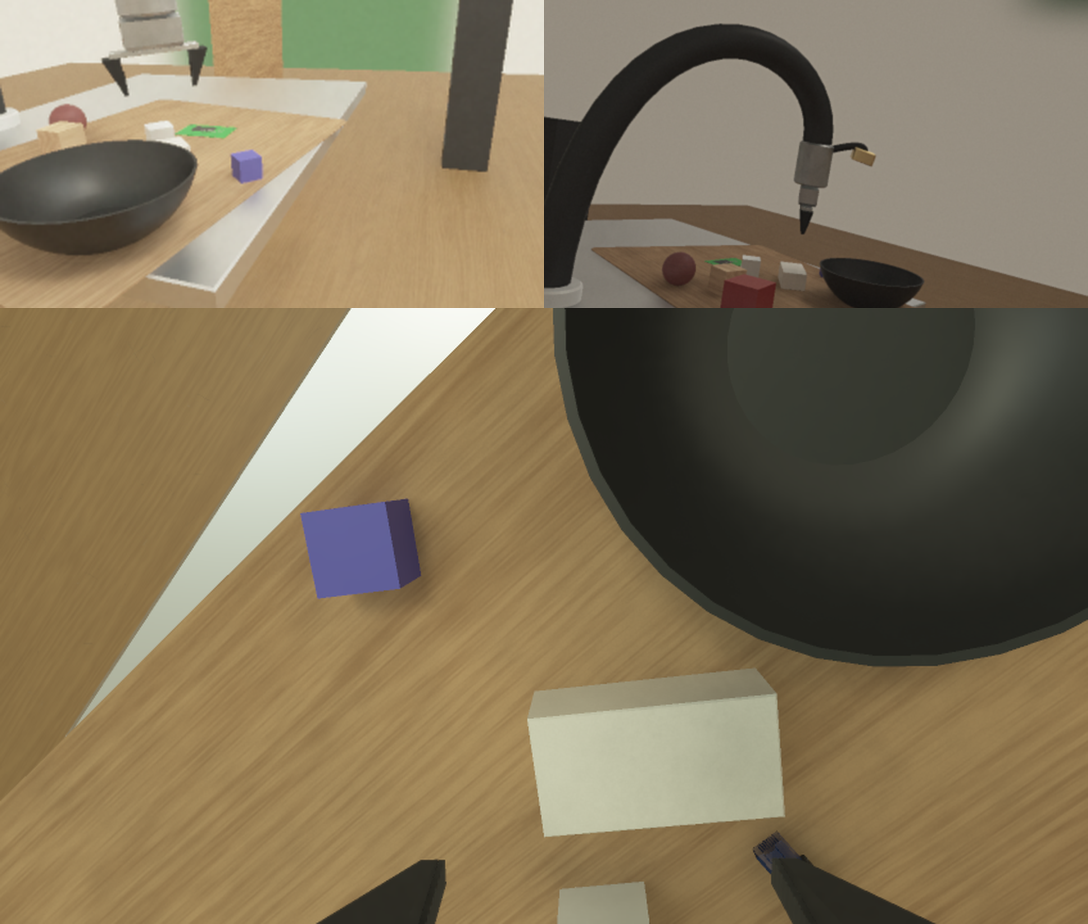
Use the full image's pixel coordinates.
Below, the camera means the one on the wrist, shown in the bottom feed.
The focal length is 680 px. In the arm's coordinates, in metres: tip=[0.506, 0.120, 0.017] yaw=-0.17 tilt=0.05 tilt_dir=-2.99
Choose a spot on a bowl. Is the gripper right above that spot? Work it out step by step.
Bowl: at (845, 469)
Spot straight below the gripper: (602, 749)
Error right in the picture ≈ 0.079 m
Error up in the picture ≈ 0.088 m
Picture right, in the arm's axes = (cos(yaw), sin(yaw)) = (cos(-0.17), sin(-0.17)) = (0.986, -0.169)
Picture up, in the arm's axes = (-sin(yaw), cos(yaw)) = (0.169, 0.986)
Move = error right × picture right + error up × picture up = 0.079 × (0.986, -0.169) + 0.088 × (0.169, 0.986) = (0.093, 0.073) m
New position = tip + move = (0.506, 0.120) + (0.093, 0.073) = (0.599, 0.193) m
Distance to move = √(0.093² + 0.073²) = 0.118 m
Lined up (within 0.02 m)? 0.118 ≥ 0.02, so no
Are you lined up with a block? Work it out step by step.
Block: at (657, 752)
Spot straight below the gripper: (602, 749)
Error right in the picture ≈ 0.017 m
Error up in the picture ≈ -0.001 m
Picture right, in the arm's axes = (cos(yaw), sin(yaw)) = (cos(-0.17), sin(-0.17)) = (0.986, -0.169)
Picture up, in the arm's axes = (-sin(yaw), cos(yaw)) = (0.169, 0.986)
Move = error right × picture right + error up × picture up = 0.017 × (0.986, -0.169) + (-0.001) × (0.169, 0.986) = (0.017, -0.004) m
New position = tip + move = (0.506, 0.120) + (0.017, -0.004) = (0.523, 0.116) m
Distance to move = √(0.017² + (-0.004)²) = 0.017 m
Lined up (within 0.02 m)? 0.017 < 0.02, so yes
